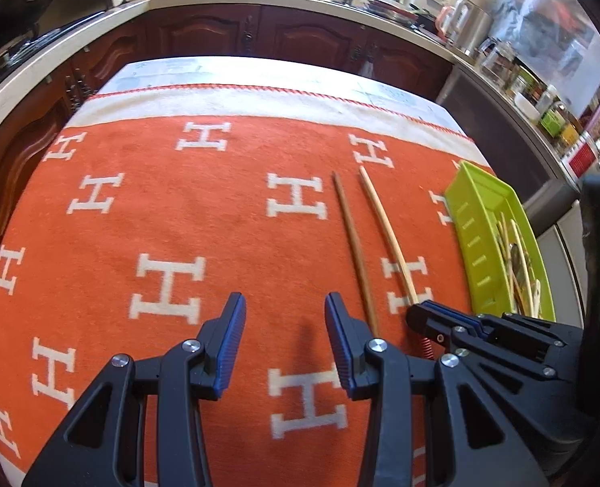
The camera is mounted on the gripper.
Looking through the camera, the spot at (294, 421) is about 117 mm away.
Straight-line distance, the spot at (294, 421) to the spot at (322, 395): 24 mm.
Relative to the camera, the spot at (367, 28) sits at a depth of 556 mm.
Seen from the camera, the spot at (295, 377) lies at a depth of 131 mm.
